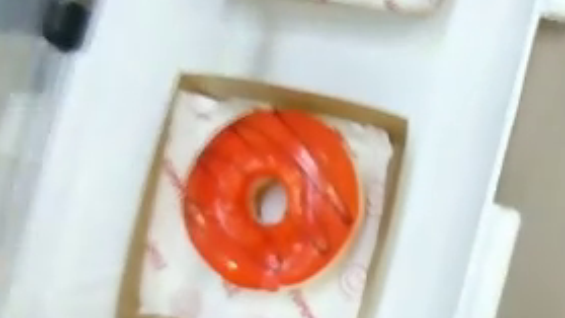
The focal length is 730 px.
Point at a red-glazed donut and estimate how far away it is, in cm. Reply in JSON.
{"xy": [266, 148], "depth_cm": 35.4}
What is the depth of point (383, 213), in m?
0.368
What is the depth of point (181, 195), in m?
0.386
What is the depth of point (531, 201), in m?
0.362
